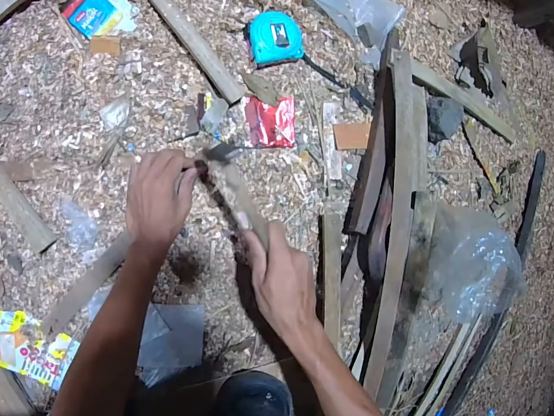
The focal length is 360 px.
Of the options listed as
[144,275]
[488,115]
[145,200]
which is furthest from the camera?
[488,115]

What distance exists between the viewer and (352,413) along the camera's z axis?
0.352 m

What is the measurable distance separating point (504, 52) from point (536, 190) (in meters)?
0.304

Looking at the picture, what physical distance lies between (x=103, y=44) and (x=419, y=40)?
1.699 feet

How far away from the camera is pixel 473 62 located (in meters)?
0.563

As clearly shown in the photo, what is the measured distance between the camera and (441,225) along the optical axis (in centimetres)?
55.9

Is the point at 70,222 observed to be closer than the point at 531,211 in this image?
Yes

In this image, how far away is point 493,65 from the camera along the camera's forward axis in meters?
0.576

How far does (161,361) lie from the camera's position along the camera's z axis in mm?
468

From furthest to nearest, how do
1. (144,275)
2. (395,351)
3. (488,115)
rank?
(488,115) > (395,351) > (144,275)

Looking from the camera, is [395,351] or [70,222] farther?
[395,351]

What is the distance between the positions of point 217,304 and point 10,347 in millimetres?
325

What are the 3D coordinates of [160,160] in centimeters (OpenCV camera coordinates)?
(-14.0, -5.8, 41.6)

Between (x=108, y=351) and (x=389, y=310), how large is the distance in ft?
1.280

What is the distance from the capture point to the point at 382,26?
54.1 centimetres

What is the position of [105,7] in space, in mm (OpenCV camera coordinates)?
(-222, -280, 399)

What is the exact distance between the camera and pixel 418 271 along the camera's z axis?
49.2 cm

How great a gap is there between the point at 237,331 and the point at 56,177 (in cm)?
33.5

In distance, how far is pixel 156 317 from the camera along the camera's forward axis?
46.6cm

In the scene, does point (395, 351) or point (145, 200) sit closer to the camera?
point (145, 200)

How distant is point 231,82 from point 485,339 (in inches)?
28.34

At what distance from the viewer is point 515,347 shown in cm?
74.3

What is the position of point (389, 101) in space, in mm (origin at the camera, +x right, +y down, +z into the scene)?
(175, -156, 511)
